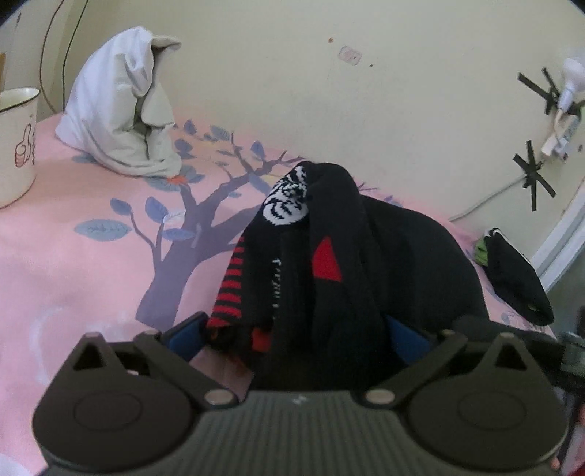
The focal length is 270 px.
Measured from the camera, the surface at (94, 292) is 13.4 centimeters away.
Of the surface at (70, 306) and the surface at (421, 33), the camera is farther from the surface at (421, 33).
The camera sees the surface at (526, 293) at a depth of 41.3 centimeters.
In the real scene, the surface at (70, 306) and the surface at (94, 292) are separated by 2.0 centimeters, point to point.
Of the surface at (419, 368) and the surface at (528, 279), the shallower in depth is the surface at (419, 368).
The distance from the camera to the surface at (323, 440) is 4.7 centimeters.
